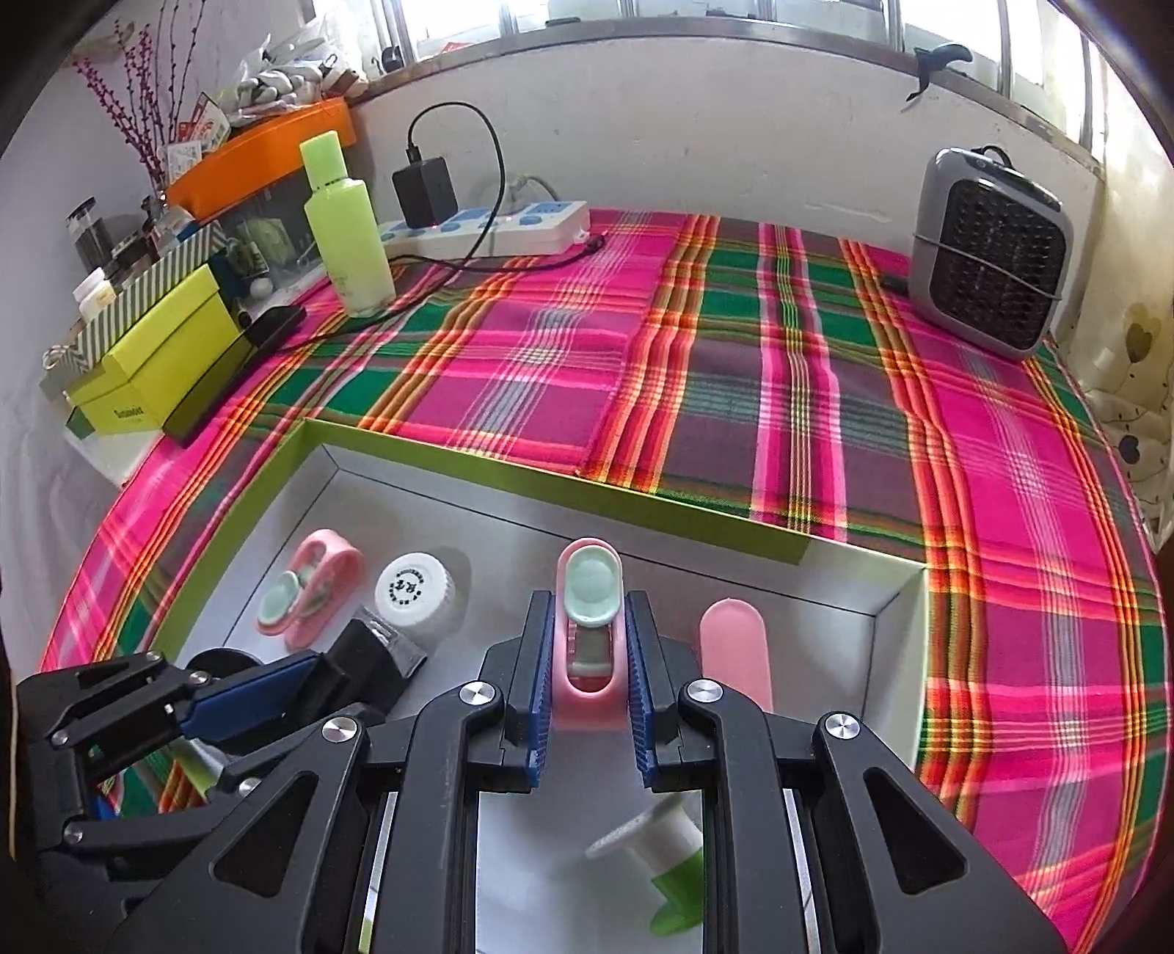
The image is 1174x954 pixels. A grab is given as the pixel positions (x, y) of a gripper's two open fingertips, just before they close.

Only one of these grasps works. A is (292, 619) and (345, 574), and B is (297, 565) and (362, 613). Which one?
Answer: B

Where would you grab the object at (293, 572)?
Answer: [[253, 658], [392, 532]]

